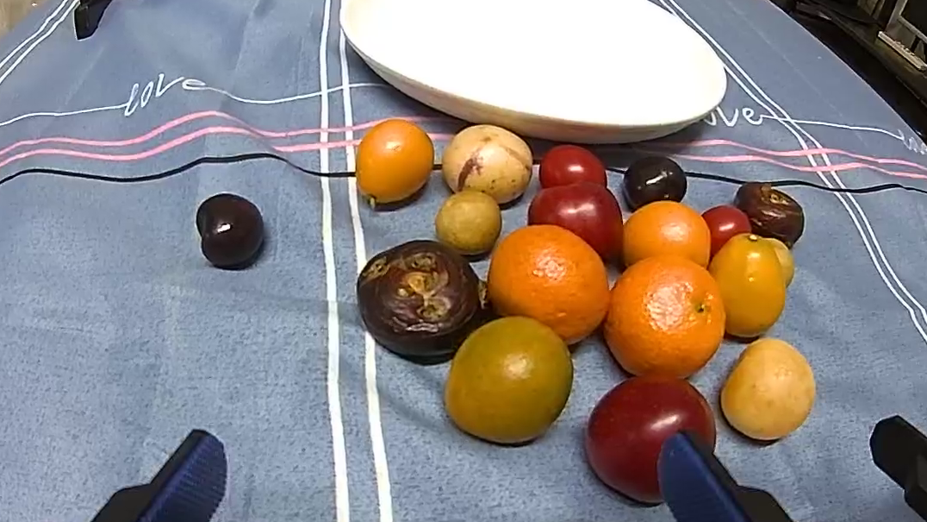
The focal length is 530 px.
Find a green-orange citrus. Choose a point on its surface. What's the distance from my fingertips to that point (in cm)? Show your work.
Where the fingertips would meet: pixel (437, 419), depth ≈ 13.1 cm
Green-orange citrus: pixel (508, 380), depth ≈ 15.1 cm
Ahead = object depth − fingertip depth = 15.1 − 13.1 = 2.0 cm
Right of the fingertips ≈ 2.1 cm
Down from the fingertips ≈ -0.6 cm
Total distance = √(ahead² + right² + down²) = √(2.0² + 2.1² + (-0.6)²) = 3.0 cm
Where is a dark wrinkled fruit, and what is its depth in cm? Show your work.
Pixel: (419, 298)
Opposite edges: (380, 344), (458, 251)
Size in the image = √((458 − 380)² + (344 − 251)²) = 121 px
Actual size ≈ 4.4 cm
Distance from the camera = focal length × actual size / size in the image = 530 × 4.4 / 121 = 19.3 cm
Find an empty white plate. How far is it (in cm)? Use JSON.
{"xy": [531, 48], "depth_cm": 34.0}
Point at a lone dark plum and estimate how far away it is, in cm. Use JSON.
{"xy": [229, 229], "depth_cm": 20.2}
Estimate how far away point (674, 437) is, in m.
0.101
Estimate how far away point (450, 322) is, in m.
0.178
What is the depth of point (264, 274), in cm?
21.0
